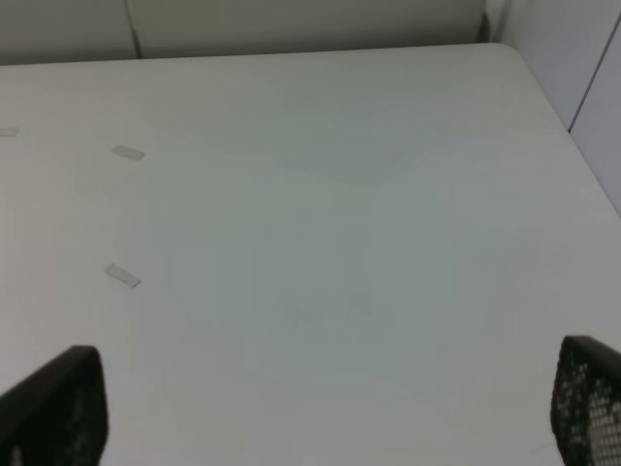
Estimate how far from the lens pixel (x=479, y=93) is. Tell me briefly.
The depth is 0.655 meters.

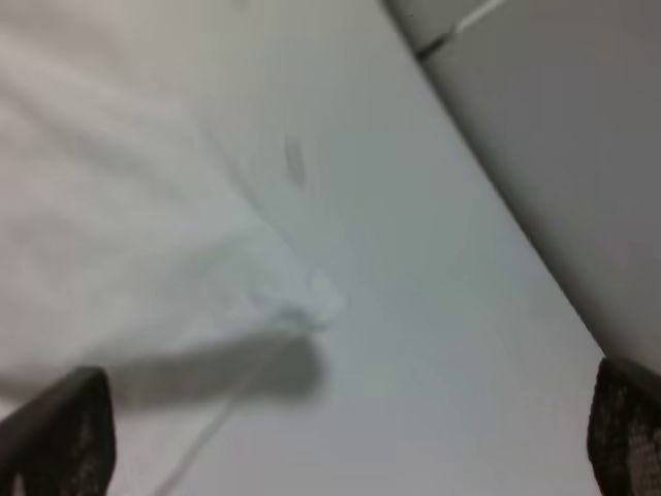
Estimate how far from the lens pixel (x=534, y=23) is. Tell me briefly.
The depth is 0.497 meters.

